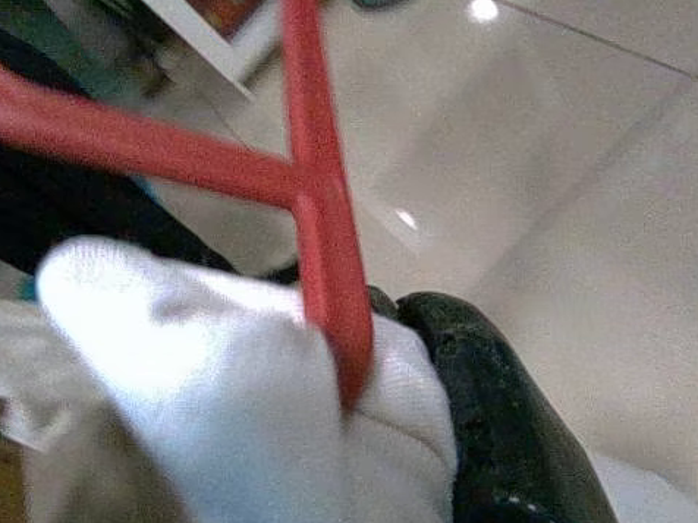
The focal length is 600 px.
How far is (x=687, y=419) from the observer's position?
612 millimetres

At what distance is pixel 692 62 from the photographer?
786mm

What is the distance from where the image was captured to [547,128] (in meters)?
0.864

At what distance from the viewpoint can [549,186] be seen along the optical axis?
82.6 cm

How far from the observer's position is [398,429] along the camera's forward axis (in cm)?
6.5

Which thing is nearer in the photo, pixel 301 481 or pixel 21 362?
pixel 301 481

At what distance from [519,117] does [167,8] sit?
759 mm

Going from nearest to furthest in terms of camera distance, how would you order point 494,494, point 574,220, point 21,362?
point 494,494
point 21,362
point 574,220

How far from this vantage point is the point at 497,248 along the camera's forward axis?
829 mm

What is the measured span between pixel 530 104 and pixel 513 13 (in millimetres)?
198

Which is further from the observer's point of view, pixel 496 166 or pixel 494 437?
pixel 496 166

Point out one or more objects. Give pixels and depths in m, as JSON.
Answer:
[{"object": "white cloth garment", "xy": [217, 415], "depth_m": 0.067}]

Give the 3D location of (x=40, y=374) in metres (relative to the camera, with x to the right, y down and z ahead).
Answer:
(-0.277, 0.101, 0.538)

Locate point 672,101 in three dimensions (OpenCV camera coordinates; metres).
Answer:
(0.431, -0.213, 0.781)

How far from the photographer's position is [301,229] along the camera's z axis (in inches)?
2.63

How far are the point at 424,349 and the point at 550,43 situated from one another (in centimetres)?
96.9

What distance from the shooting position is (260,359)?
6.9 centimetres

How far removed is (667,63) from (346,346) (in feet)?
2.966
